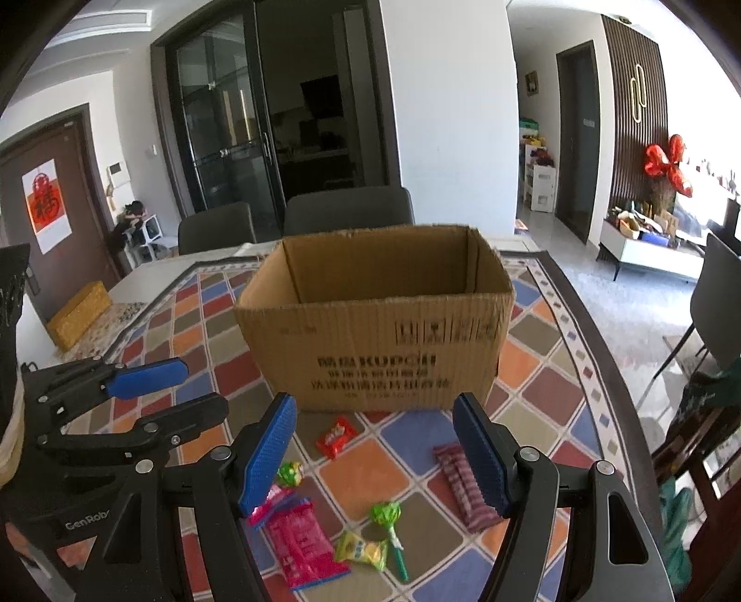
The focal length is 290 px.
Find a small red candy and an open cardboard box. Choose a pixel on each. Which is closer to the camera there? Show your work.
Small red candy: pixel (337, 435), depth ≈ 26.7 cm
Open cardboard box: pixel (375, 334), depth ≈ 22.1 cm
Compare the depths: 22.1 < 26.7
Answer: open cardboard box
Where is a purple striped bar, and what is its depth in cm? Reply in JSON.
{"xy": [466, 486], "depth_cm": 21.3}
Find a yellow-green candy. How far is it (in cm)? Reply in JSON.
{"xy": [361, 551], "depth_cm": 17.0}
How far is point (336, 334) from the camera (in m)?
0.224
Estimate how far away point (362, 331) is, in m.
0.220
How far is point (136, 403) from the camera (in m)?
0.326
